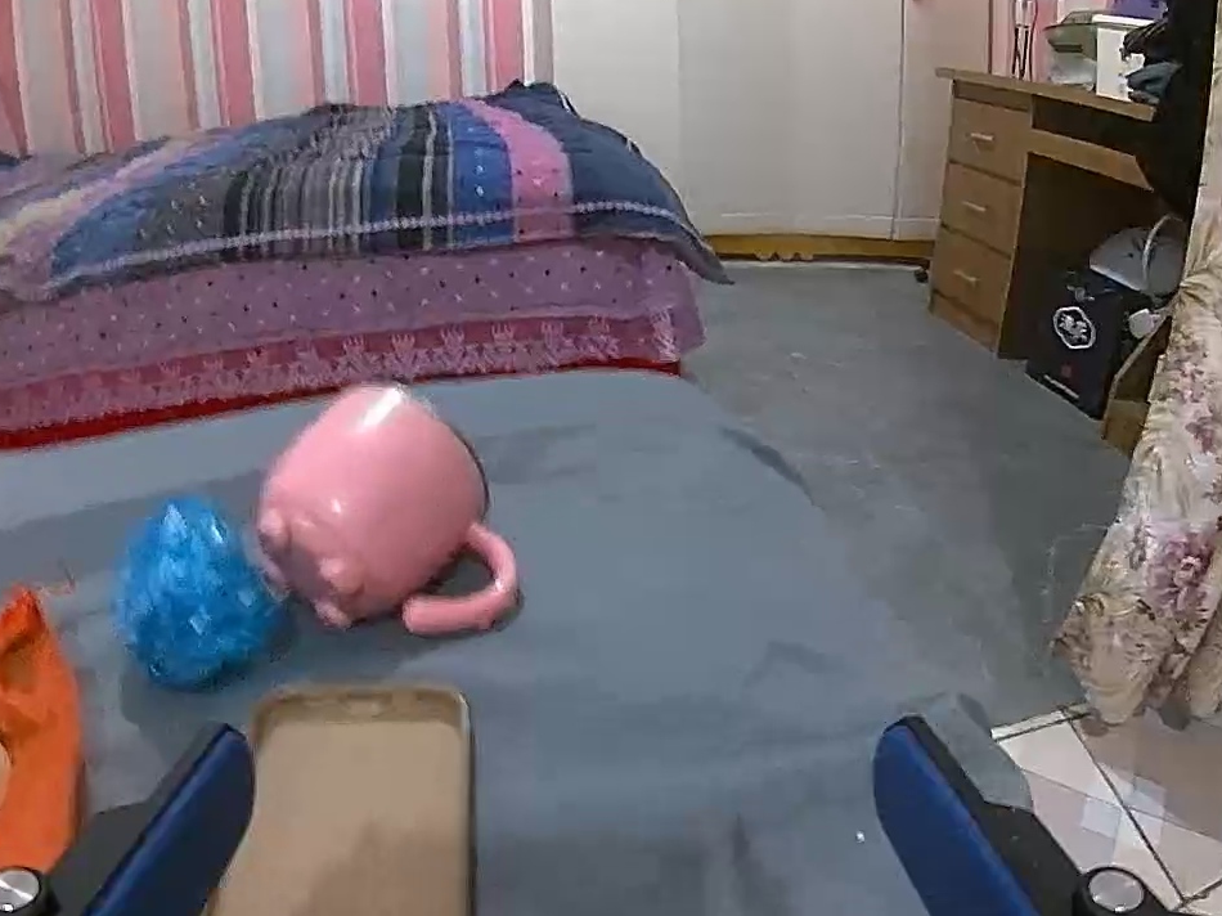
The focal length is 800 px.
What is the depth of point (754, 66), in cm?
220.9
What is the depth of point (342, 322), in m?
1.120
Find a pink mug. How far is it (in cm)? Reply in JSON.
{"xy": [374, 497], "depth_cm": 27.5}
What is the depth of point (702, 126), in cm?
230.3
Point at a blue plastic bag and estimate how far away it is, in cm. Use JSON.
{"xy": [196, 607], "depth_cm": 24.8}
